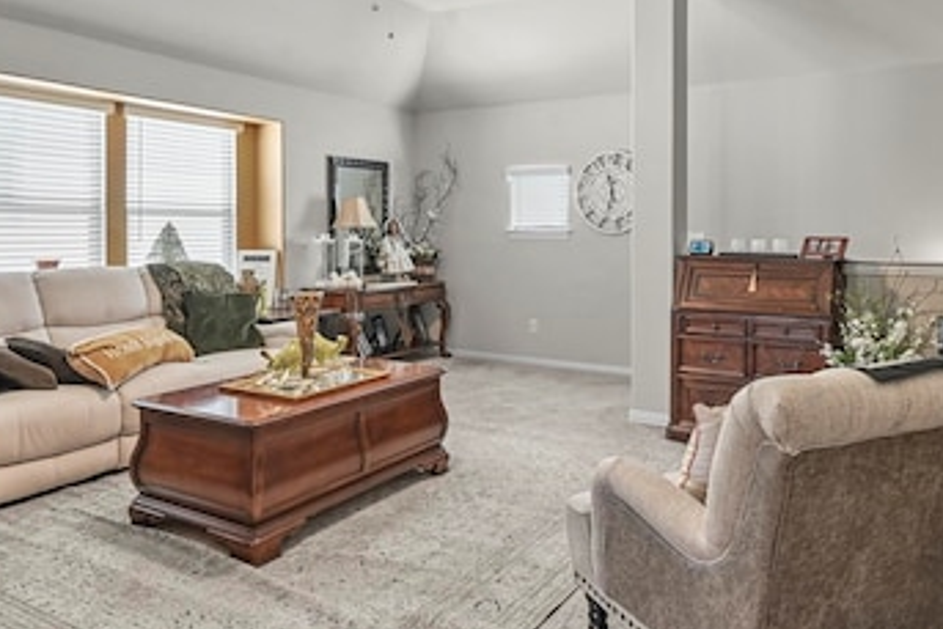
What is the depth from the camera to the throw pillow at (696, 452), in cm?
206.4
